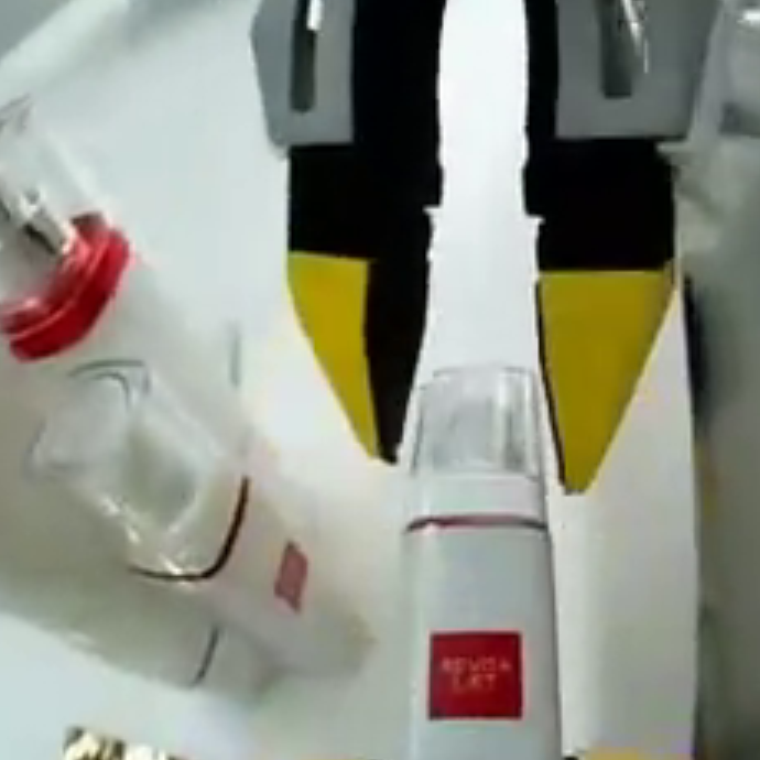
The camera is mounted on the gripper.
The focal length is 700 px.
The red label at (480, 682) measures 1.5cm across.
